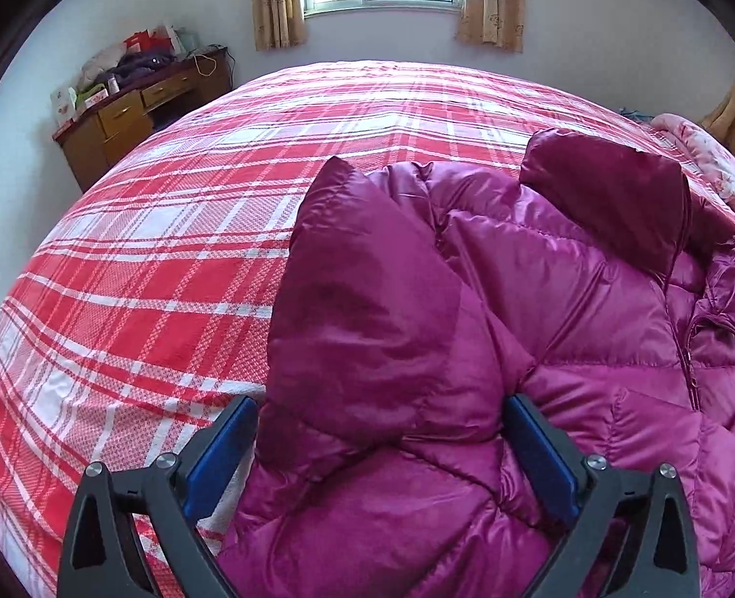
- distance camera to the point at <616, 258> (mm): 117
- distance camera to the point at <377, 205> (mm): 100
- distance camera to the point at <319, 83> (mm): 518
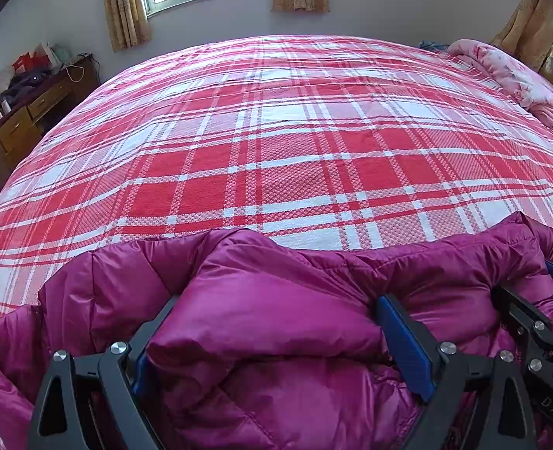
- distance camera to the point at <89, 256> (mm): 96
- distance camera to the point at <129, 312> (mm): 88
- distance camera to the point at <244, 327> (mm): 72
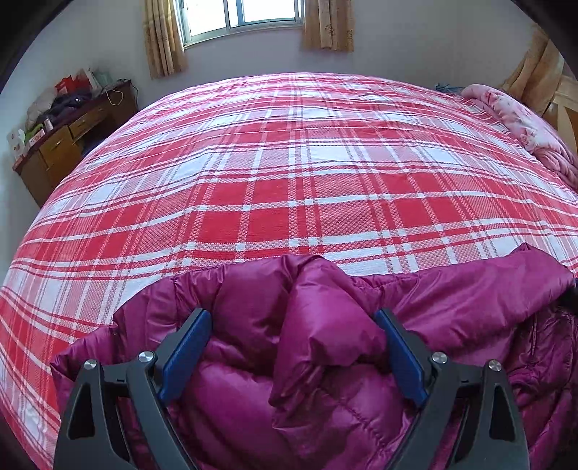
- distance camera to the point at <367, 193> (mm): 187
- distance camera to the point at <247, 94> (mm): 471
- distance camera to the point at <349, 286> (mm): 105
